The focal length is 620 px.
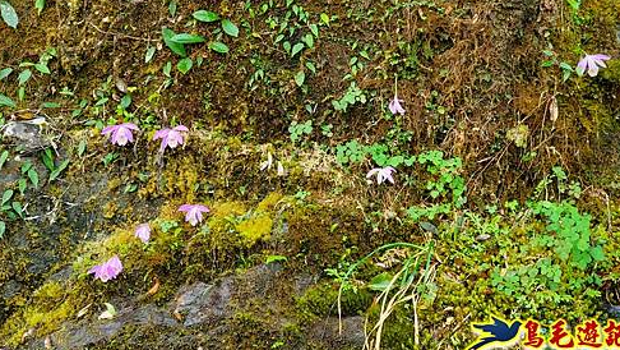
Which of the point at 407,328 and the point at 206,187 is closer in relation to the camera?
the point at 407,328

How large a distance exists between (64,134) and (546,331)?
3179mm

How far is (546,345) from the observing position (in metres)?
3.02

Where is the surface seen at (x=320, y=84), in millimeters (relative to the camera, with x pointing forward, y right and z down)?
(4019, 71, -590)

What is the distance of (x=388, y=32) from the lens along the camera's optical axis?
391 cm

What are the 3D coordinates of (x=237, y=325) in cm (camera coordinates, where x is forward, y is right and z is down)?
(321, -37, 78)

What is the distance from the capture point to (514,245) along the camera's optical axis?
339 centimetres

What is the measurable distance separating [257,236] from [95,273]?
37.5 inches

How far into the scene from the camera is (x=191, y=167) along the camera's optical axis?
3.99m

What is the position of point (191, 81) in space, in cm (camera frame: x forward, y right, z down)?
(414, -79, -63)

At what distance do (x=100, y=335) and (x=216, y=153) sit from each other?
1.29 metres

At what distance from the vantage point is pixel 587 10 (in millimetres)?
4066

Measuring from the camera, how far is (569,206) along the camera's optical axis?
11.1ft

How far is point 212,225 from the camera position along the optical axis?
3647mm

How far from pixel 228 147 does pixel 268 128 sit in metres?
0.29

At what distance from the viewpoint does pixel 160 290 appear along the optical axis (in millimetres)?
3460

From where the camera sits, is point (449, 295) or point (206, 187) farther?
point (206, 187)

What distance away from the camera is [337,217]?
357 centimetres

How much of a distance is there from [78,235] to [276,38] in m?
1.77

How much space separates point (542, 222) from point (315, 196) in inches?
52.8

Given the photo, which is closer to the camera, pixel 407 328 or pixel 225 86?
pixel 407 328
